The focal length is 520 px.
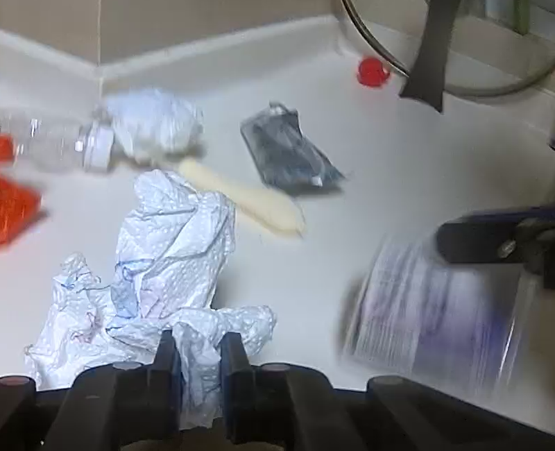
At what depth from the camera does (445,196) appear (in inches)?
17.00

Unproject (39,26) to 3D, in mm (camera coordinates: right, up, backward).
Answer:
(-209, 179, -406)

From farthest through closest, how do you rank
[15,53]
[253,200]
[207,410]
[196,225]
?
1. [15,53]
2. [253,200]
3. [196,225]
4. [207,410]

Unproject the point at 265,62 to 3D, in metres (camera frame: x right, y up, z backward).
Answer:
(-0.011, 0.184, -0.571)

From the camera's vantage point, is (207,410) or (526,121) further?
(526,121)

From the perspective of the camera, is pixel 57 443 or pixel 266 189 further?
pixel 266 189

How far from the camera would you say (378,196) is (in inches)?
16.11

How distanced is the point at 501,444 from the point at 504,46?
68.6 cm

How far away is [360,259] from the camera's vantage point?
33.6 cm

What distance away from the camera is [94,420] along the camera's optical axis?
0.251 ft

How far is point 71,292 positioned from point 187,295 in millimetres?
38

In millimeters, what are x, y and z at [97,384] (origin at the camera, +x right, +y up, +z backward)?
(-33, -30, -91)

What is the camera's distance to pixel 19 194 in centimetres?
28.4

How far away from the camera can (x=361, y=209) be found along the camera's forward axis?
1.275 feet

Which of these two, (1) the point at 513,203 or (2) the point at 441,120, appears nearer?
(1) the point at 513,203

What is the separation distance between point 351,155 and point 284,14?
0.235 m

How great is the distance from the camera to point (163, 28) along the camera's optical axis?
16.86 inches

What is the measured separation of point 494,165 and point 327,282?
29.7 centimetres

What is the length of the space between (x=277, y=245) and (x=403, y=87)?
1.246 feet

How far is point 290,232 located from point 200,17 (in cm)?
24.6

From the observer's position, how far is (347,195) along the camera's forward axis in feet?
1.313

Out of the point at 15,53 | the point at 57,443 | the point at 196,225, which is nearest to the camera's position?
the point at 57,443

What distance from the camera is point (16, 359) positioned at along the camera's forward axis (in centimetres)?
22.2
